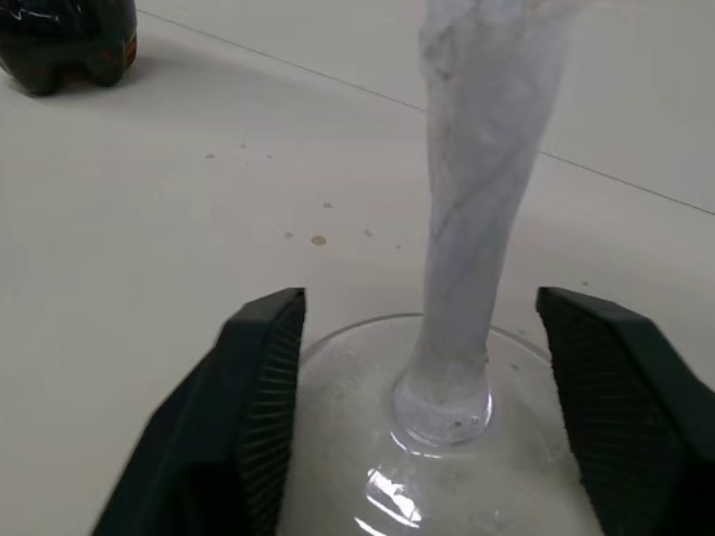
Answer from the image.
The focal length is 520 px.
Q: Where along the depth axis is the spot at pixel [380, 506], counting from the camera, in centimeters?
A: 9.0 cm
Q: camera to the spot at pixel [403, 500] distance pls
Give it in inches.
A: 3.6 in
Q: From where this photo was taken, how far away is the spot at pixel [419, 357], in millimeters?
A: 91 mm
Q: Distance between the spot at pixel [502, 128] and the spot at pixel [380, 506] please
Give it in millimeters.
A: 66 mm
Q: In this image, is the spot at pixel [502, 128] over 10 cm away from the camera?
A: no
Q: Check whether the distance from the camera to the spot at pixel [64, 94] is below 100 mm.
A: no
